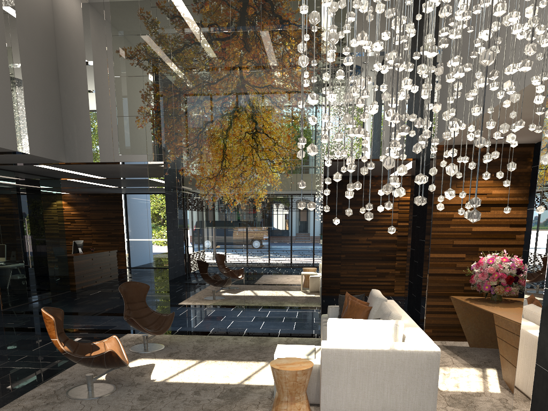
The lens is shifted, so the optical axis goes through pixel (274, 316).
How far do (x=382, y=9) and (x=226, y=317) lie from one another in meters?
6.91

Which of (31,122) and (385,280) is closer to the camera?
(31,122)

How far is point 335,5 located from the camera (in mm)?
1645

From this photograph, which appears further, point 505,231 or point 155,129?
point 155,129

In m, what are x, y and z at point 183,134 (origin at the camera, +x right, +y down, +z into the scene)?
(-1.40, -2.80, 7.10)

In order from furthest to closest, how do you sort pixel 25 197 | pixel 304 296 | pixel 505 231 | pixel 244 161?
pixel 25 197, pixel 304 296, pixel 244 161, pixel 505 231

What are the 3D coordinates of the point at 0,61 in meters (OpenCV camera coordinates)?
(-3.88, -3.62, 6.54)

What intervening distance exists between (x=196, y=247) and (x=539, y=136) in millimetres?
5475

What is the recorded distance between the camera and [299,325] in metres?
8.03

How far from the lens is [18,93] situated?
22.8 ft

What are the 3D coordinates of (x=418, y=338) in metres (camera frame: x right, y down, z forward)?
(1.36, 0.21, 4.33)

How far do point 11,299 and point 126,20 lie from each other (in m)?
5.87

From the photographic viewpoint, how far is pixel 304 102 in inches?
81.8

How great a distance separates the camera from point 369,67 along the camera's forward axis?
751 centimetres

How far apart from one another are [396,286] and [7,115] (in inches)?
330

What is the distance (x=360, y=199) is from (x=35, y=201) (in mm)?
7383

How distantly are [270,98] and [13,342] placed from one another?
5.28 meters

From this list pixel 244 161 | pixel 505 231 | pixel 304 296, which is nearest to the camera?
pixel 505 231

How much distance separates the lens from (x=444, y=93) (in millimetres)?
6016

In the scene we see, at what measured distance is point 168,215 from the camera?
327 inches

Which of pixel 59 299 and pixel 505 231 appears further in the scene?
pixel 59 299

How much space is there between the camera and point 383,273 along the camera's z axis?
1103 cm

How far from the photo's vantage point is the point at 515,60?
3838 mm
